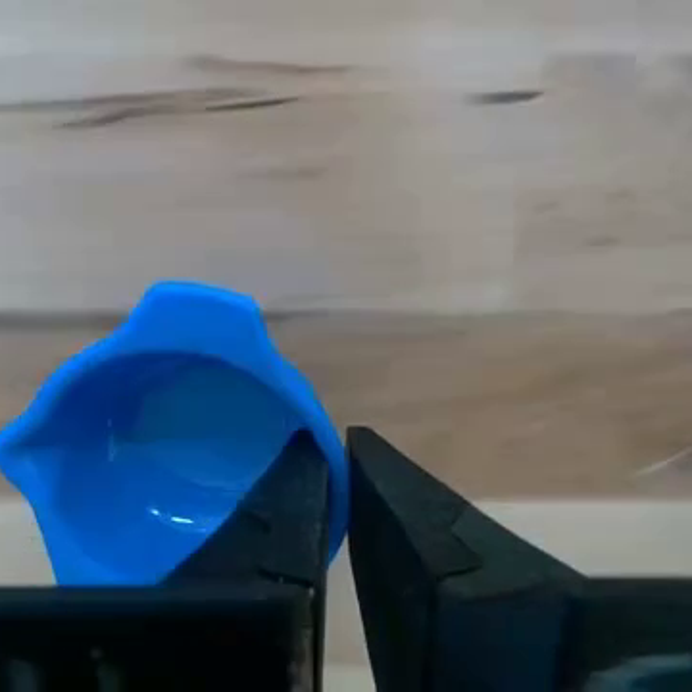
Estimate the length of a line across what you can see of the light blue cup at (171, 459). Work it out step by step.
True size ≈ 5.3 cm
Opposite edges: (40, 528), (309, 387)
Apparent size = √((309 - 40)² + (528 - 387)²) = 304 px
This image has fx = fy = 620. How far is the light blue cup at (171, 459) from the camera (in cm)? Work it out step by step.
Distance from the camera = focal length · true size / apparent size = 620 · 5.3 / 304 = 10.8 cm
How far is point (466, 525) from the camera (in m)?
0.070
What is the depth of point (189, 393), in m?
0.116
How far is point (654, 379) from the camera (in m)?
0.122
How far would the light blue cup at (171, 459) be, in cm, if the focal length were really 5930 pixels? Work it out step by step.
Distance from the camera = focal length · true size / apparent size = 5930 · 5.3 / 304 = 103.4 cm
